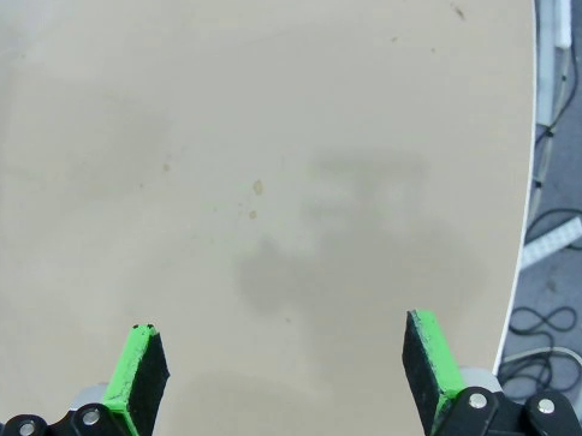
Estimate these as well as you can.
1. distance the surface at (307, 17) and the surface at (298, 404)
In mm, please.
Estimated: 330 mm.
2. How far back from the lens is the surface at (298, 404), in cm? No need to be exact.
It's 36 cm away.
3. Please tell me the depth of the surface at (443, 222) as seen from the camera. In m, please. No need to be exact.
0.34 m, roughly.
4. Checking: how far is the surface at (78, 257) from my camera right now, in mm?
Roughly 354 mm.
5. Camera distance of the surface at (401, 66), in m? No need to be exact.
I'd say 0.34 m.
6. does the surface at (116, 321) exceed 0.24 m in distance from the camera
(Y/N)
Y.
